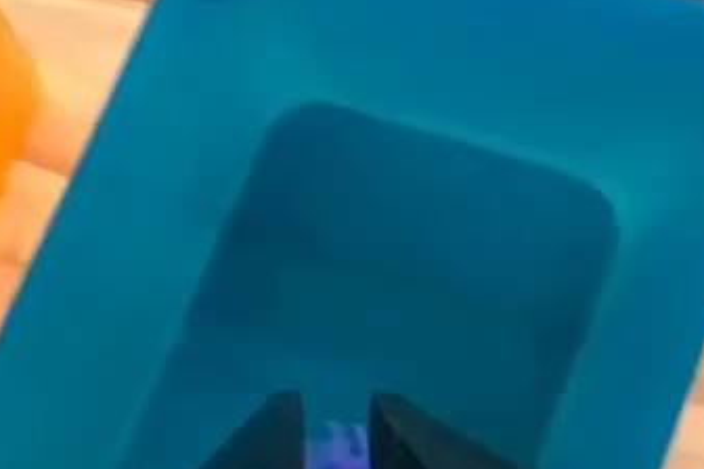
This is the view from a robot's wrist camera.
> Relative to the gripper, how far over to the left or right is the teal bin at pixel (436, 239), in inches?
1.3 inches right
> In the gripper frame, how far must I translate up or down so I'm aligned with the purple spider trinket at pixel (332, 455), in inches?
2.0 inches down
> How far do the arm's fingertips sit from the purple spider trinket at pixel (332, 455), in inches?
~3.2 inches
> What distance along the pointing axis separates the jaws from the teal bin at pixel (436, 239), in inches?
~3.6 inches
